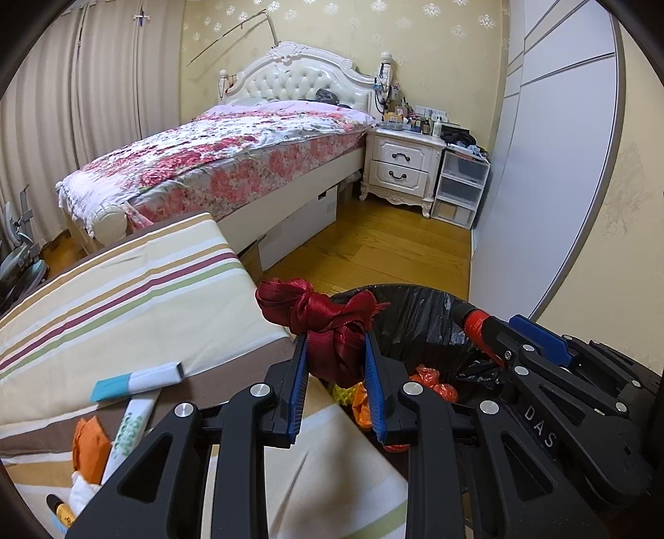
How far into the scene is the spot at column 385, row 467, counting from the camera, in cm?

11.3 centimeters

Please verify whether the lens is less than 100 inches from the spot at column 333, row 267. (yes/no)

yes

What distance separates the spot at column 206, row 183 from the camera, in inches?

25.3 inches

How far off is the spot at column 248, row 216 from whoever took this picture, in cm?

88.2 centimeters

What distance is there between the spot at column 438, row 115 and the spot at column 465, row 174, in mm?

592 millimeters

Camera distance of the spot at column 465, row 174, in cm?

146.1 centimeters

